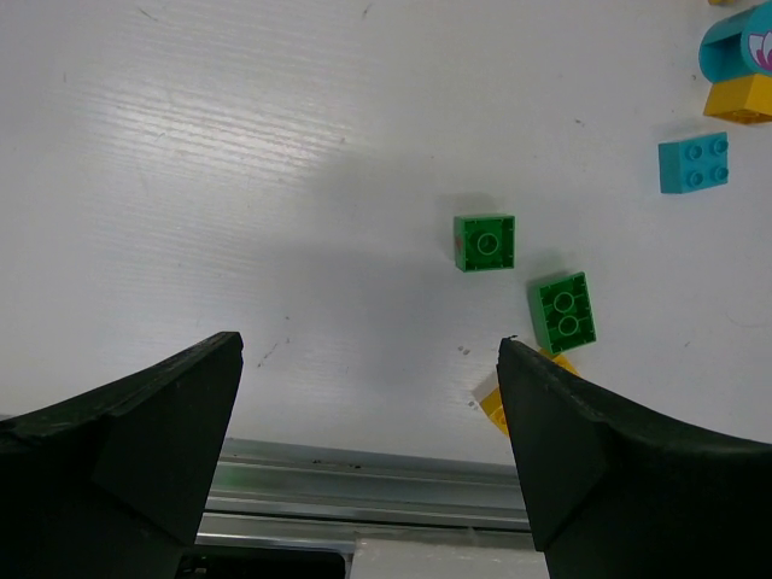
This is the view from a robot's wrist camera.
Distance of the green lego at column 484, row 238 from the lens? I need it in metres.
0.283
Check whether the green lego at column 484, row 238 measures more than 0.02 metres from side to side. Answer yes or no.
Yes.
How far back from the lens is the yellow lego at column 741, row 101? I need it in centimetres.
27.3
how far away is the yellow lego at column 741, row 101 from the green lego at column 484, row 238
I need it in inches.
6.6
